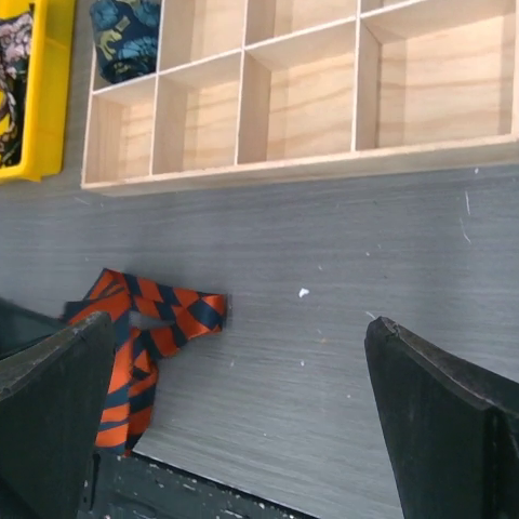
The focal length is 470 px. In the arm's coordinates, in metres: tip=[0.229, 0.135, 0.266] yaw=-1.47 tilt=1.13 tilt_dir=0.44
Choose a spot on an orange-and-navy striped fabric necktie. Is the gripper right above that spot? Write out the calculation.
Orange-and-navy striped fabric necktie: pixel (121, 294)
Going straight down, the gripper lands at: (435, 328)
Gap right in the picture ~ -0.274 m
Gap up in the picture ~ 0.036 m
Picture right, in the arm's axes = (cos(yaw), sin(yaw)) = (cos(-1.47), sin(-1.47)) = (0.101, -0.995)
Picture up, in the arm's axes = (-sin(yaw), cos(yaw)) = (0.995, 0.101)
Move = gap right * picture right + gap up * picture up = -0.274 * (0.101, -0.995) + 0.036 * (0.995, 0.101) = (0.008, 0.276) m
Goal = tip + move = (0.229, 0.135) + (0.008, 0.276) = (0.237, 0.411) m
Distance to move = sqrt(0.008**2 + 0.276**2) = 0.276 m
Lined up (within 0.02 m)? 0.276 >= 0.02, so no
